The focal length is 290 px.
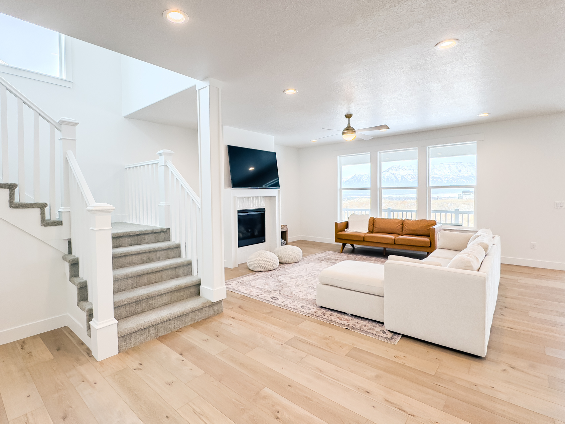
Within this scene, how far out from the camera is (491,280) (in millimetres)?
2695

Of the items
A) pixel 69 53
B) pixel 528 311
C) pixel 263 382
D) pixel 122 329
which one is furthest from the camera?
pixel 69 53

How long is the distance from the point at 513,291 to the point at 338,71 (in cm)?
358

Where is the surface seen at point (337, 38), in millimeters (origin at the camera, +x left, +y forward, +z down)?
(-438, 2358, -1394)

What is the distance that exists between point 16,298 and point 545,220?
725 cm

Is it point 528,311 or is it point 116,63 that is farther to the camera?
point 116,63

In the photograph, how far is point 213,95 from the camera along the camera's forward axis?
10.1 feet

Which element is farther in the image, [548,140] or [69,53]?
[548,140]

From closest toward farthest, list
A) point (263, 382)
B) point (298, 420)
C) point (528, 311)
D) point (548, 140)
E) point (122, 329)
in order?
point (298, 420)
point (263, 382)
point (122, 329)
point (528, 311)
point (548, 140)

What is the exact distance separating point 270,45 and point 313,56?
44 cm

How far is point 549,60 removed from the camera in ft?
9.47

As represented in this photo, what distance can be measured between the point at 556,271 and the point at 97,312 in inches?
254

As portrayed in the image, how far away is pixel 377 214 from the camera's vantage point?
690 centimetres

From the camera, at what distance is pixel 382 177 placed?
683 centimetres

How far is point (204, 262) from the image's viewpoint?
10.3 feet

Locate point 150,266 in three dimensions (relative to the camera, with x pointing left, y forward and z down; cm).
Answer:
(143, 309, 58)

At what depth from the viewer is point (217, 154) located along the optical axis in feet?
10.1

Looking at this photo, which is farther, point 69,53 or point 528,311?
point 69,53

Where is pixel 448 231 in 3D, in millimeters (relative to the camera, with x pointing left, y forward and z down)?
(-2855, 5153, 336)

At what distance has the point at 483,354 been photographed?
2332 millimetres

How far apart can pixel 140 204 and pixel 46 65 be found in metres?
2.16

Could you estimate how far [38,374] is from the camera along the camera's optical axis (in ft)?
6.77

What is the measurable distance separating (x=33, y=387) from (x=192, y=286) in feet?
4.90
